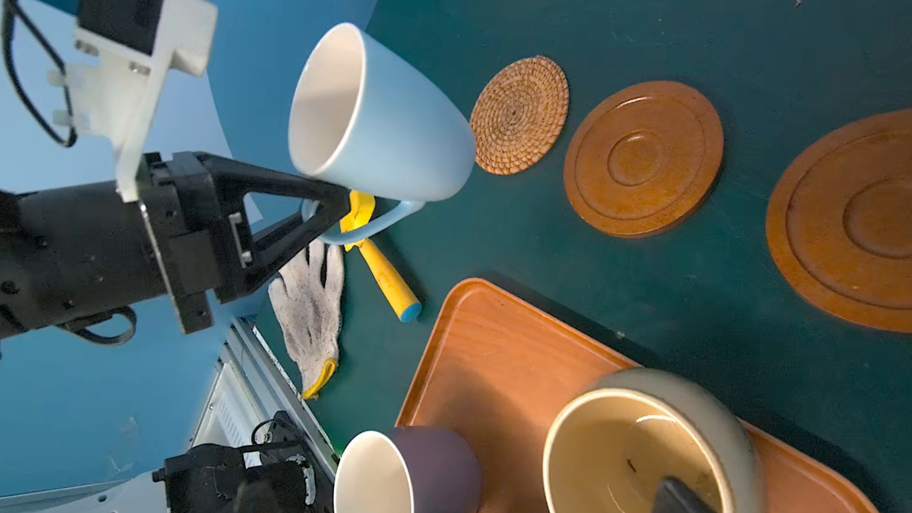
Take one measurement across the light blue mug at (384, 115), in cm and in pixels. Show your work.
Real size ≈ 9.5 cm
Opposite edges: (292, 160), (439, 89)
Apparent size = √((439 − 292)² + (160 − 89)²) = 163 px
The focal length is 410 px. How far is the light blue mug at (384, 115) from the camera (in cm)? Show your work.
Distance from the camera = focal length × real size / apparent size = 410 × 9.5 / 163 = 23.9 cm
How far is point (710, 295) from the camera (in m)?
0.262
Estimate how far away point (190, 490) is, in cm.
36.7
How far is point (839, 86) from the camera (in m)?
0.241
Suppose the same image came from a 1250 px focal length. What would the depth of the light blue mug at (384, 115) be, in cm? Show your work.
Distance from the camera = focal length × real size / apparent size = 1250 × 9.5 / 163 = 72.9 cm
